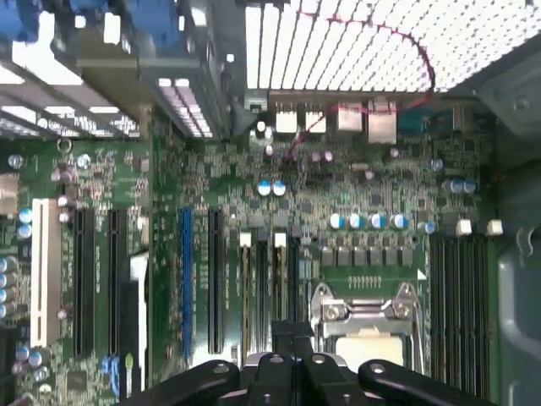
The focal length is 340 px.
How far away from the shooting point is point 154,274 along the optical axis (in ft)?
0.473

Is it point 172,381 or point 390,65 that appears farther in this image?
point 390,65

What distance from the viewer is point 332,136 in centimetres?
20.9

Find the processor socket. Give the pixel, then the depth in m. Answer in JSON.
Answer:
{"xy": [365, 326], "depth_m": 0.211}

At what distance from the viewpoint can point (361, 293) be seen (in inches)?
8.52

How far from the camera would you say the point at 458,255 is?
0.220m

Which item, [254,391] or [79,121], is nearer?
[254,391]

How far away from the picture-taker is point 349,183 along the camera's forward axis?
21.9cm

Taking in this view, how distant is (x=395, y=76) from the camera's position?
0.166 m

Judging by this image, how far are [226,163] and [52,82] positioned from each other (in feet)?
0.353

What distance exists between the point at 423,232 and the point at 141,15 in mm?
198

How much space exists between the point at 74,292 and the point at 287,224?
136mm

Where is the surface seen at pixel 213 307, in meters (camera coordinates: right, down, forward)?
(-0.035, 0.062, 0.209)

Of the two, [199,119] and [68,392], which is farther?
[68,392]

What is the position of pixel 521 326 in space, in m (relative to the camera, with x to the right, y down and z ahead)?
(0.159, 0.074, 0.208)

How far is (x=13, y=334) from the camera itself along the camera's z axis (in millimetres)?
200

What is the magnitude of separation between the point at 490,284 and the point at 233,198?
0.179 m

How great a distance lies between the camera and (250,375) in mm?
102
